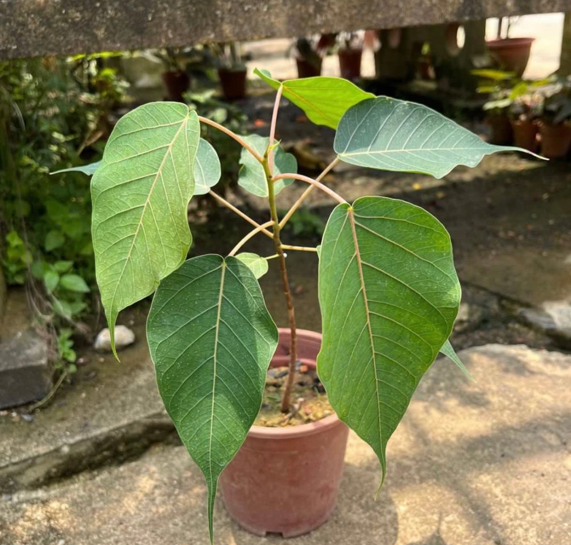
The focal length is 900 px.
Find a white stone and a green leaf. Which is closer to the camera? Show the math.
White stone: pixel (119, 338), depth ≈ 121.1 cm
Green leaf: pixel (381, 311), depth ≈ 68.2 cm
Compare the depths: 68.2 < 121.1
Closer: green leaf
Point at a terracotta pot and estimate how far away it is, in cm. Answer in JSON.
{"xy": [286, 465], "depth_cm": 87.7}
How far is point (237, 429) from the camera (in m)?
0.68
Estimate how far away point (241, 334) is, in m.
0.70
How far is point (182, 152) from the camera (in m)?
0.65
